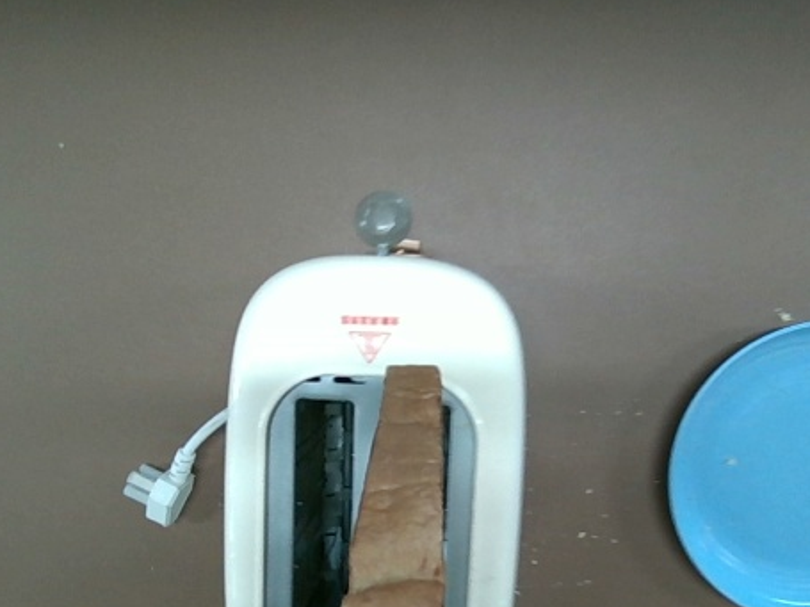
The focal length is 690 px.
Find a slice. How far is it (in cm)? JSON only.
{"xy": [401, 540], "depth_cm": 14.5}
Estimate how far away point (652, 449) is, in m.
0.453
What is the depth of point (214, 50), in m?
0.425
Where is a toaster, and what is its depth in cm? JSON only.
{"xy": [488, 406], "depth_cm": 29.1}
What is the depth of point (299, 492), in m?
0.304
